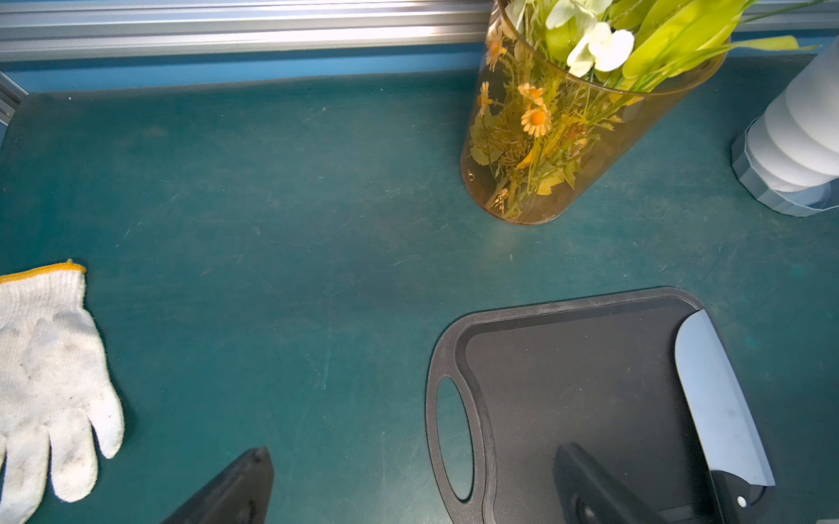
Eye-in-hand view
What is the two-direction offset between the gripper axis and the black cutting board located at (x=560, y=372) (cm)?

14.1 cm to the right / 11.7 cm down

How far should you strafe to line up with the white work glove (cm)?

29.8 cm to the left

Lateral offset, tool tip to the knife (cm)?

29.1 cm to the right

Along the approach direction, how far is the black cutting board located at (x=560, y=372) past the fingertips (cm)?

15.2 cm

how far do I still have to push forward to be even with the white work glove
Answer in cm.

12.6 cm

